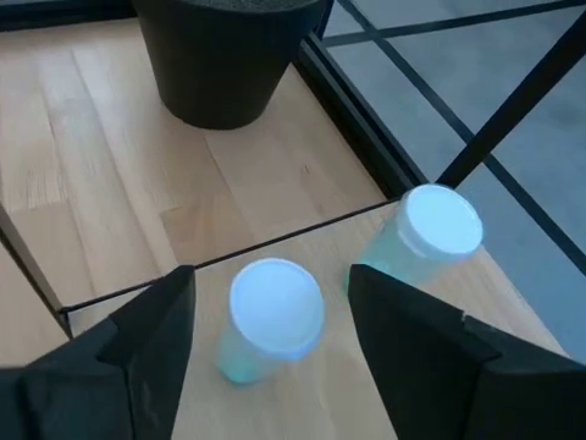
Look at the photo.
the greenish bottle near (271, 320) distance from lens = 11 cm
